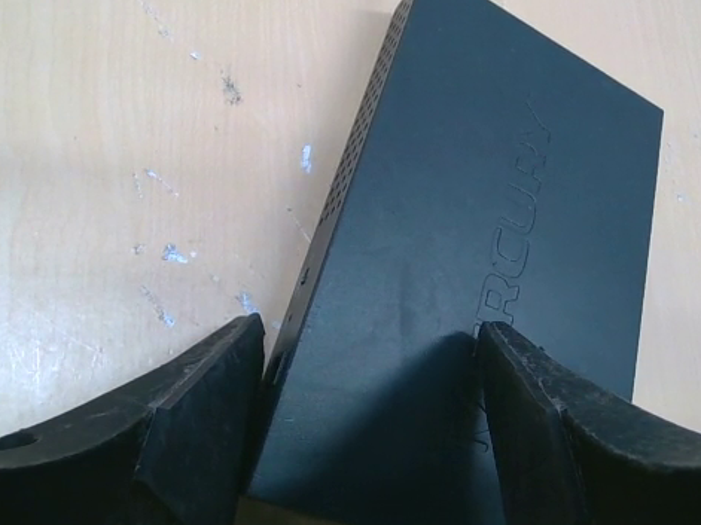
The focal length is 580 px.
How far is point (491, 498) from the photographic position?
5.25 inches

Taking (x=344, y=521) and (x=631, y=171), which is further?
(x=631, y=171)

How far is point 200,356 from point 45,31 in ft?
0.324

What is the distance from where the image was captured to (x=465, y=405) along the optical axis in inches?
5.40

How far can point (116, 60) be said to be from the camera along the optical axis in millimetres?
161

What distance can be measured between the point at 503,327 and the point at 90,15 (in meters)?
0.136

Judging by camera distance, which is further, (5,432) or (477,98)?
(477,98)

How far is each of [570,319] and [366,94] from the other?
8.9 cm

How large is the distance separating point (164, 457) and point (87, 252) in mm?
74

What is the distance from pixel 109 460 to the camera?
0.074 m

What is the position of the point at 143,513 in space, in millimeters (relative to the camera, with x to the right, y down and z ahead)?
(-29, 35, 83)

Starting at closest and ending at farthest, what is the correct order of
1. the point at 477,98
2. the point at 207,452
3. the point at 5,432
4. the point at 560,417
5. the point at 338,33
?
the point at 560,417 < the point at 207,452 < the point at 5,432 < the point at 477,98 < the point at 338,33

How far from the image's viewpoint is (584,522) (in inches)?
2.77

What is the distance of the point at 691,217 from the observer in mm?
224

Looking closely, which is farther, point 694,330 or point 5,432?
point 694,330

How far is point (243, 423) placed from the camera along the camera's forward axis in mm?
132

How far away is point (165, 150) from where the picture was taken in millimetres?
159

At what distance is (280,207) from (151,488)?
9.5 cm

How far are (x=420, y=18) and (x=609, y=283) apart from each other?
9.2 cm

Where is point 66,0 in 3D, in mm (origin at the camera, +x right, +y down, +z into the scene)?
(-75, -69, 160)

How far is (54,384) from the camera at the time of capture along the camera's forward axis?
13.7cm

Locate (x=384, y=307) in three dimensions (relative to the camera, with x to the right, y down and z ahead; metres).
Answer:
(0.008, 0.010, 0.136)

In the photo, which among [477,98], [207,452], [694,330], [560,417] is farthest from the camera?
[694,330]
